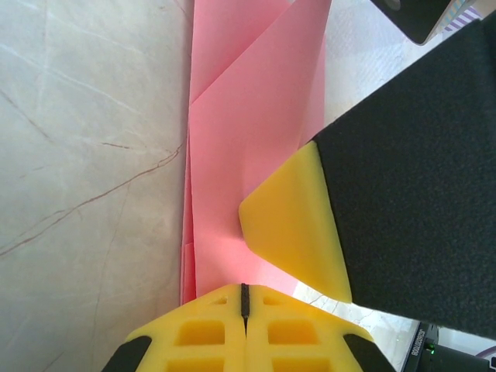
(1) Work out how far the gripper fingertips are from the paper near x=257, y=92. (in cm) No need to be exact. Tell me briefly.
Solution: Distance from the fingertips to the paper near x=257, y=92: 8cm.
